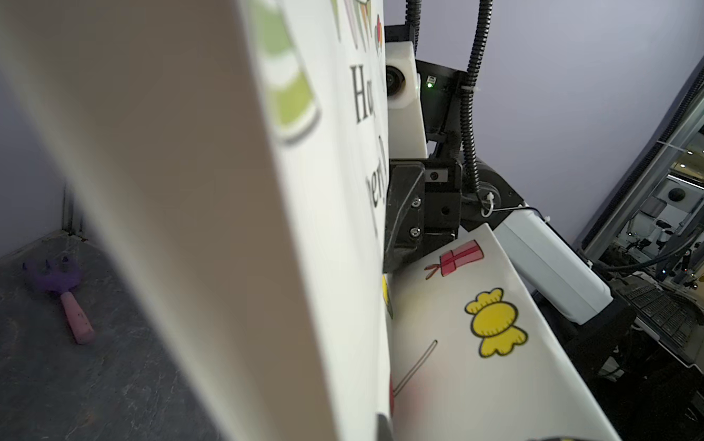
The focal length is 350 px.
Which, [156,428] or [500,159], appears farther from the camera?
[500,159]

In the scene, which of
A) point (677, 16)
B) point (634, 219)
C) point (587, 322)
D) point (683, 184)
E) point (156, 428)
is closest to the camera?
point (587, 322)

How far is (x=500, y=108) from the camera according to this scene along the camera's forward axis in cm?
64.6

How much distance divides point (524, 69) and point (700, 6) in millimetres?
265

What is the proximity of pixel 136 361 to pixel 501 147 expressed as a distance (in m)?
0.73

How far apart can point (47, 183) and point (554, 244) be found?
878 millimetres

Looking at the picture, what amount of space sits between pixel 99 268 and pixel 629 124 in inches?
40.83

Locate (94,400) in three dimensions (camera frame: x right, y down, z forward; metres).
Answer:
(-0.376, 0.246, 0.507)

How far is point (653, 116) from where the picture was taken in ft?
2.05

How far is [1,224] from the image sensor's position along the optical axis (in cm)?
63.4

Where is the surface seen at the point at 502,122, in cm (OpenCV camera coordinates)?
(27.6, -16.6, 65.4)

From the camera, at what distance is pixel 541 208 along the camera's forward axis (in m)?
0.70

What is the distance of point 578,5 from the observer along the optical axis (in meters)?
0.58

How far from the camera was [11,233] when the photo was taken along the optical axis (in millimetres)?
660

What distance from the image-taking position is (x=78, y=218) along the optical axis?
780 millimetres

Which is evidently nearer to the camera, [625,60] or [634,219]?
[625,60]

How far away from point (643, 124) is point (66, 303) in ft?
3.43

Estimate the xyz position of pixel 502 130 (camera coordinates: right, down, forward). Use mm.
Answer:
(277, -154, 658)

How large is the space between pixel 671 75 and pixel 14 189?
1154 millimetres

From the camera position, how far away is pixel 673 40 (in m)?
0.59

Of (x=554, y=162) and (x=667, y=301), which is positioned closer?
(x=554, y=162)

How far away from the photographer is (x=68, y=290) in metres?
0.64

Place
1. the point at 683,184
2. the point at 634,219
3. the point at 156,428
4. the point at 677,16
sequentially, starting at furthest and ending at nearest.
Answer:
the point at 634,219, the point at 683,184, the point at 677,16, the point at 156,428
